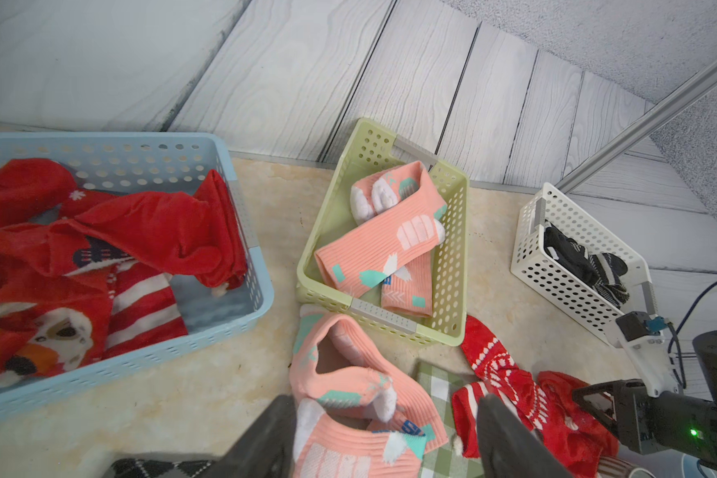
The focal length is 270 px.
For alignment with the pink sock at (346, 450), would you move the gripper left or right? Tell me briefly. In this image, the pink sock at (346, 450) sits on the gripper's left.
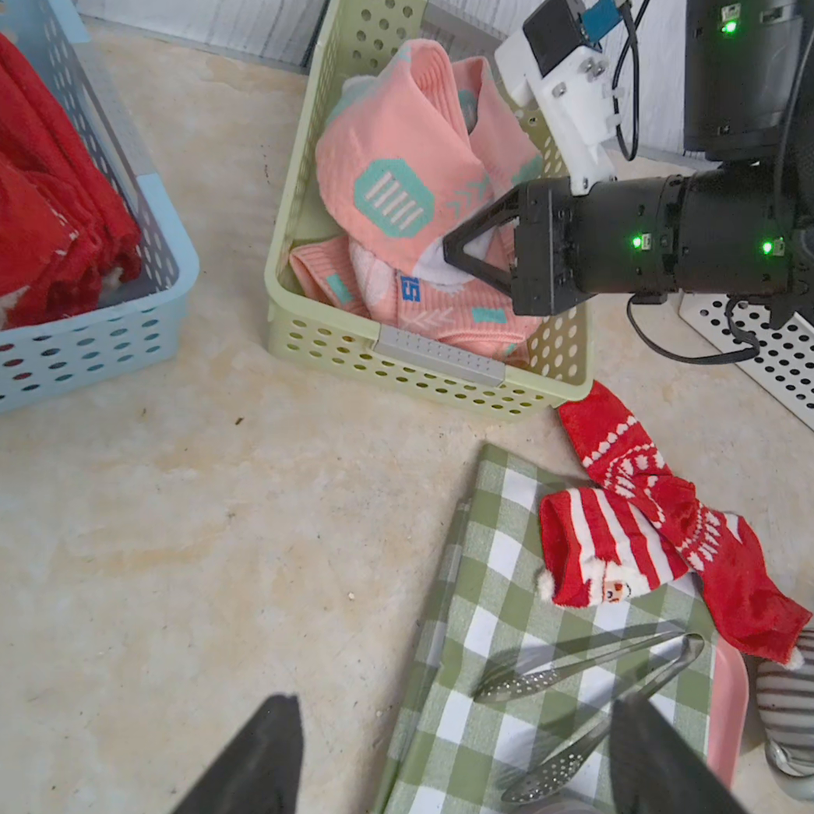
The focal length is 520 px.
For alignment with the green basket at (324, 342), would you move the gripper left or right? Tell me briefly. In this image, the green basket at (324, 342) sits on the gripper's left.
